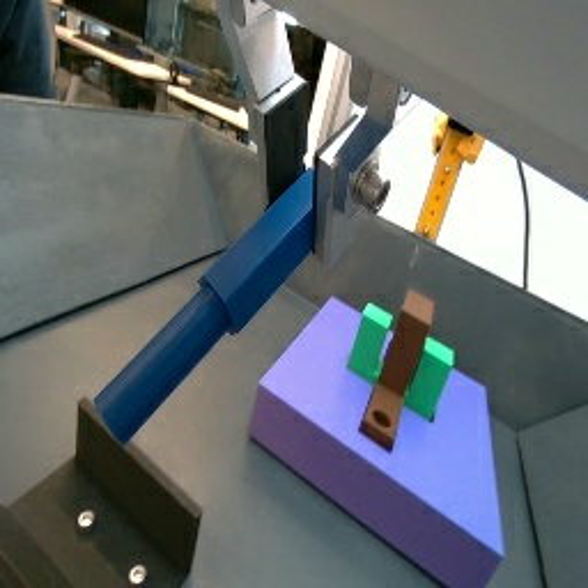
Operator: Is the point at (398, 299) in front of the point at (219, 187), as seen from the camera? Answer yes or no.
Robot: Yes
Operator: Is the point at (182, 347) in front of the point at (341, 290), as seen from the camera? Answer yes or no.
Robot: Yes
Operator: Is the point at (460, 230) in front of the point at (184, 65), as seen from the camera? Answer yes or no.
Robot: Yes
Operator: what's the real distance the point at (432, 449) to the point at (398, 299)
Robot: 0.260 metres or so.
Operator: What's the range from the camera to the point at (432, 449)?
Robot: About 0.355 metres.
